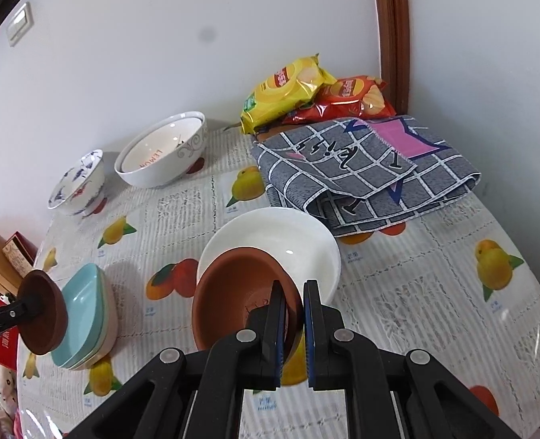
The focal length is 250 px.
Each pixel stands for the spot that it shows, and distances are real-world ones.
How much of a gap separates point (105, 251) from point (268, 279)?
1.163 ft

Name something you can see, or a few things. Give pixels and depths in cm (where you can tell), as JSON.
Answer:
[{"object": "bench", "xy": [430, 293], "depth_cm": 19.8}, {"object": "smooth white bowl", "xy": [286, 249], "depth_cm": 23.7}, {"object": "dark brown bowl", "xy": [44, 313]}, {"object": "terracotta bowl", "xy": [238, 293], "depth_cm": 13.5}]

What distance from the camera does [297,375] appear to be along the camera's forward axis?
18.4 centimetres

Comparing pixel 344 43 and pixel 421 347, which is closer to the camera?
pixel 421 347

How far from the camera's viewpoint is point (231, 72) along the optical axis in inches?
17.87

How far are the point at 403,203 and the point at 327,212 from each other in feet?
0.299

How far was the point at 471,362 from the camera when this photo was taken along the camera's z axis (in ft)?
0.457

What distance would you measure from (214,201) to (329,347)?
1.019 ft

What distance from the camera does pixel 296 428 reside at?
0.498 feet

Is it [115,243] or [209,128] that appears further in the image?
[209,128]

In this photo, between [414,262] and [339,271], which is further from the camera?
[414,262]

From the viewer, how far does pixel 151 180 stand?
376mm

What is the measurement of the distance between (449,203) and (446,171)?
0.040m

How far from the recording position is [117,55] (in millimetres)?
358

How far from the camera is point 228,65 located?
0.441 metres

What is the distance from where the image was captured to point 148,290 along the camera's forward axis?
11.00 inches

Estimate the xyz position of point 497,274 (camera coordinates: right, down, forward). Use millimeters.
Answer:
(248, 60, 180)

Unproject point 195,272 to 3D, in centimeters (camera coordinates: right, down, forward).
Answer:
(-9.1, 6.3, 28.2)
